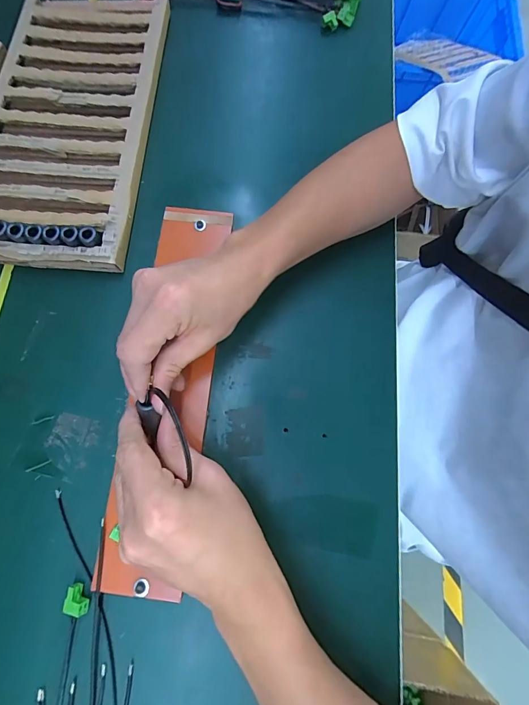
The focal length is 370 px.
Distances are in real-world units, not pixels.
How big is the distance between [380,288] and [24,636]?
16.73 inches

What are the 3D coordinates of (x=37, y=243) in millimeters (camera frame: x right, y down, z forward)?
(-223, -108, 332)

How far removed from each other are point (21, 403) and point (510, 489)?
389 mm

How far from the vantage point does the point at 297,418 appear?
0.344 m

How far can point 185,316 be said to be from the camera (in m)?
0.235

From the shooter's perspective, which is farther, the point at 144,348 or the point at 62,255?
the point at 62,255

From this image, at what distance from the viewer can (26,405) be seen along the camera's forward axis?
328 mm

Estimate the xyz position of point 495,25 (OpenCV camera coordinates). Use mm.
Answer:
(544, -777, 833)

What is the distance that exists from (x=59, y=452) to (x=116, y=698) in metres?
0.186

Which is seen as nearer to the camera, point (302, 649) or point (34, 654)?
point (302, 649)

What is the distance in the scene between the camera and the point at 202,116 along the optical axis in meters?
0.437

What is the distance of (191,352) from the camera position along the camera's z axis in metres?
0.267

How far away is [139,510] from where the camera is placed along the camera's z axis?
22.0 cm

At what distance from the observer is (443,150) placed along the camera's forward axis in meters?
0.293

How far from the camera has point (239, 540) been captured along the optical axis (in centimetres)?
24.5

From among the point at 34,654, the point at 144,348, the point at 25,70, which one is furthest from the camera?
the point at 25,70

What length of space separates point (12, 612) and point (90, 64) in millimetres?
549

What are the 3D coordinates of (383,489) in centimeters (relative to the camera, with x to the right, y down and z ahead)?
(10.1, 11.5, 33.9)

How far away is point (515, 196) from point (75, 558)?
1.420 feet

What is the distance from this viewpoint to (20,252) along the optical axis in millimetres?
333

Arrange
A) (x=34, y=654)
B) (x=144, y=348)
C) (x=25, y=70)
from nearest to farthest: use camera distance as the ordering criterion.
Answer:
(x=144, y=348)
(x=34, y=654)
(x=25, y=70)

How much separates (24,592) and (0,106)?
47.8 centimetres

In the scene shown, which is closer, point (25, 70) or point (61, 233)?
point (61, 233)
